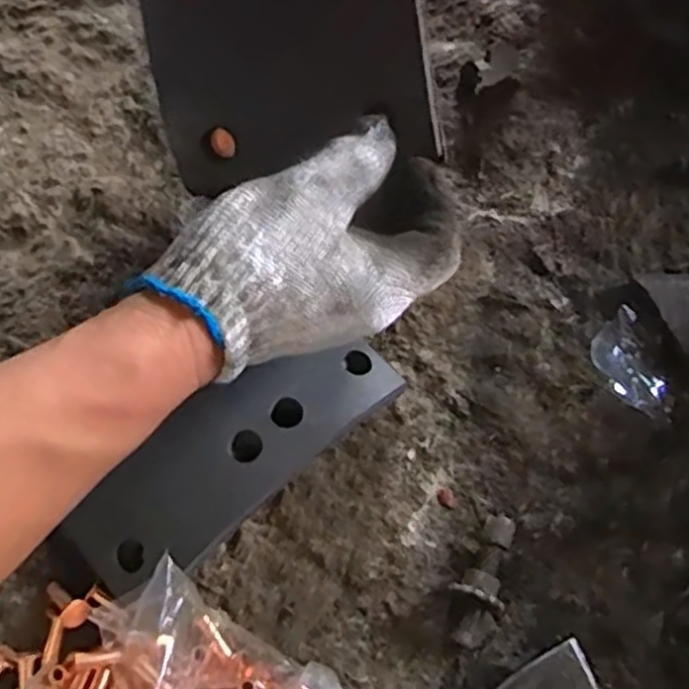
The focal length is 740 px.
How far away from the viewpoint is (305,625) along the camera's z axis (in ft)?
1.22

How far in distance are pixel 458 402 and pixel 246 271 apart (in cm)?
17.9

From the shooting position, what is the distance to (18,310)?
431mm

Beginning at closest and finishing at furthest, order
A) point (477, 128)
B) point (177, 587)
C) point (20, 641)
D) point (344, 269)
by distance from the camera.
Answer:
point (344, 269)
point (177, 587)
point (20, 641)
point (477, 128)

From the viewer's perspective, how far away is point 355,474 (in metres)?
0.40

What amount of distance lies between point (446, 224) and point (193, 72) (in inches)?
5.50

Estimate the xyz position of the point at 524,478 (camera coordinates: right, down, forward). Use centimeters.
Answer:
(9.7, 7.3, 40.0)

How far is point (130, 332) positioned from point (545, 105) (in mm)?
334

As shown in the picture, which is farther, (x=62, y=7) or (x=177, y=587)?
(x=62, y=7)

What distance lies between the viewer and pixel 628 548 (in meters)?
0.39

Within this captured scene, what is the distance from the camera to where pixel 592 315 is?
43.4 cm

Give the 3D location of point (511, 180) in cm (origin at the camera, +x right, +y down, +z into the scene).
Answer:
(10.6, -10.4, 46.7)

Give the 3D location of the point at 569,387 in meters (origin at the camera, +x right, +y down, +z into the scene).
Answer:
(0.129, 0.025, 0.421)

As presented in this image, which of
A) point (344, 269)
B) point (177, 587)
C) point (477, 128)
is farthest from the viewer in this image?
point (477, 128)

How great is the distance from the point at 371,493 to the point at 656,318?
194 mm

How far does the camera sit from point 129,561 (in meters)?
0.36

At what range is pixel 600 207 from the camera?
18.12 inches

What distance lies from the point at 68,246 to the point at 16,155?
7.9 centimetres

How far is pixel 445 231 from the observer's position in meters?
0.32

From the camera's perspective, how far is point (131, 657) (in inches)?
13.98

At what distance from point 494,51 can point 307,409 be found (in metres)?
0.27

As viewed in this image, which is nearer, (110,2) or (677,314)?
(677,314)

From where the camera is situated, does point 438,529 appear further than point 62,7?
No
